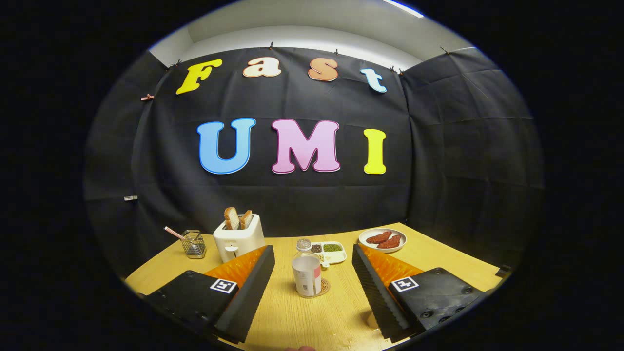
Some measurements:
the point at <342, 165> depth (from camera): 841 millimetres.
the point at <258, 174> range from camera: 712 millimetres.
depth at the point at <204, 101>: 588 millimetres.
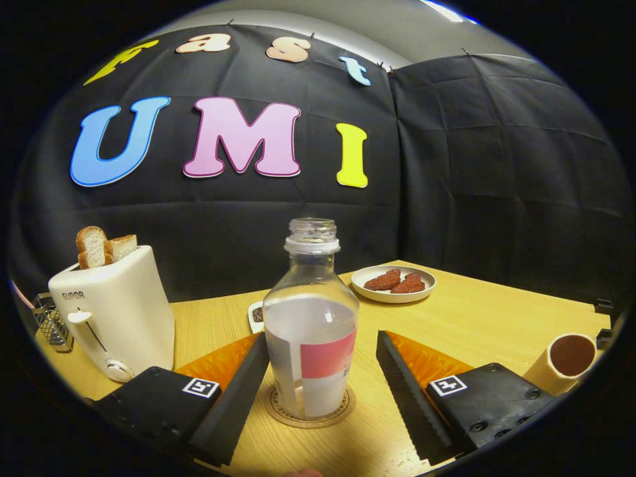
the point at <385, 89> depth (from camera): 938 millimetres.
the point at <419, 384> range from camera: 68 millimetres.
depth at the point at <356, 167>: 812 millimetres.
